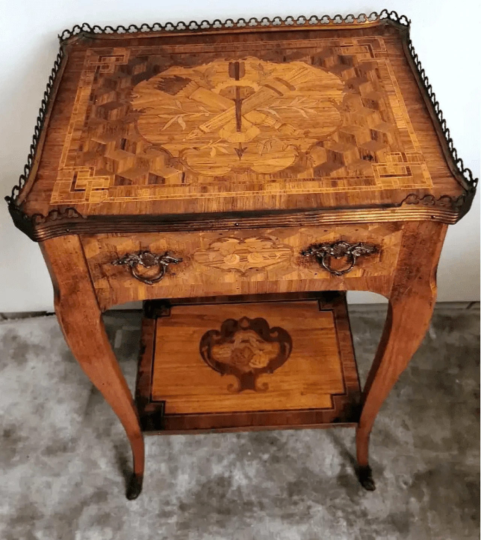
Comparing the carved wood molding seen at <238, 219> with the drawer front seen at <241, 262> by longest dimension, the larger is the carved wood molding.
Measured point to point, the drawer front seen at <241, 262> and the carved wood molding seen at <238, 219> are 2.8 inches apart.
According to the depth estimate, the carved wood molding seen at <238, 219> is 34.0 inches from the camera.
